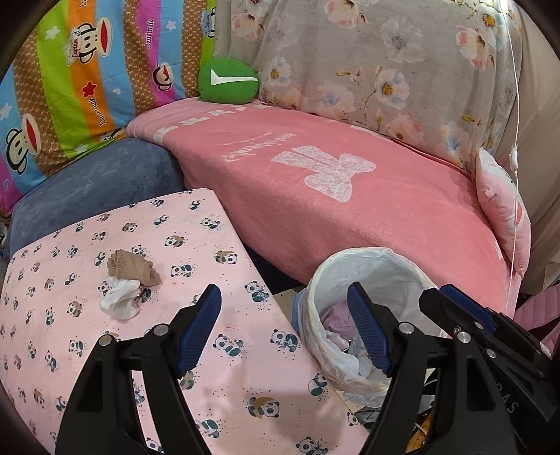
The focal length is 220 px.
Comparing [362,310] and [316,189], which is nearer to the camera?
[362,310]

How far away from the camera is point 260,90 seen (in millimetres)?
1033

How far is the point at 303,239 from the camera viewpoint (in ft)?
1.49

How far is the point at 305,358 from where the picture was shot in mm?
229

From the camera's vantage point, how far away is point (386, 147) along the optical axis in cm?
71.5

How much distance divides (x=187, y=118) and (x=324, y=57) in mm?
660

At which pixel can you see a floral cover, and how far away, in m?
[385, 63], 0.611 m

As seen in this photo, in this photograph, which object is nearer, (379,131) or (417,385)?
(417,385)

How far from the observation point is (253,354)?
0.743 feet

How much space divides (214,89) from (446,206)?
1165 mm

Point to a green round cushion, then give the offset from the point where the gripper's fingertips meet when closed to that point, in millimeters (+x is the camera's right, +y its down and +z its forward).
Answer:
[228,82], offset (-304, -822, 796)

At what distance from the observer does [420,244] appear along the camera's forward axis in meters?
0.36

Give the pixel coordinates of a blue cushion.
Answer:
(98, 182)

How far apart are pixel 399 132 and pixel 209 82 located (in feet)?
3.25

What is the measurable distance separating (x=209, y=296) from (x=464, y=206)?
704mm

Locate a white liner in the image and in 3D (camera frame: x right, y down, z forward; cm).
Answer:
[354,255], at (11.9, 4.4, 35.6)

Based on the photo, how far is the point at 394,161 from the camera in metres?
0.62

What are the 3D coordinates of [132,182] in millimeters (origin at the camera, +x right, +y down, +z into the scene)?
(-488, -152, 554)

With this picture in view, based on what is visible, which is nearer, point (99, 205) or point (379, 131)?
point (99, 205)

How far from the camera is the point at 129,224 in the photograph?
0.35 m

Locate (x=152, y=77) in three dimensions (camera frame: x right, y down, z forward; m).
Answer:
(-0.611, -0.699, 0.661)

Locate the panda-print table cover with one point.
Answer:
[196,238]

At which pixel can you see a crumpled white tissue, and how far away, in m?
(117,300), 0.198 m
